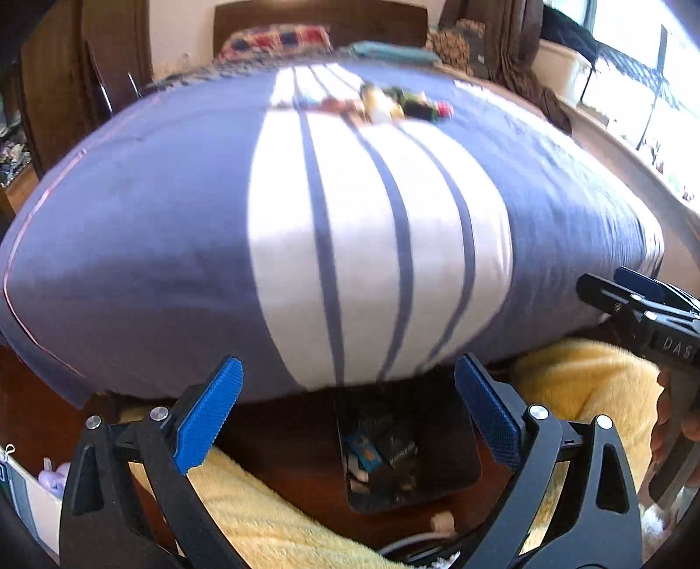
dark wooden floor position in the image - <285, 442>
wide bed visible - Yep
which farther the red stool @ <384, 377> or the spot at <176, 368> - Not in this picture
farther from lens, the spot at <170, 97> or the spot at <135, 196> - The spot at <170, 97>
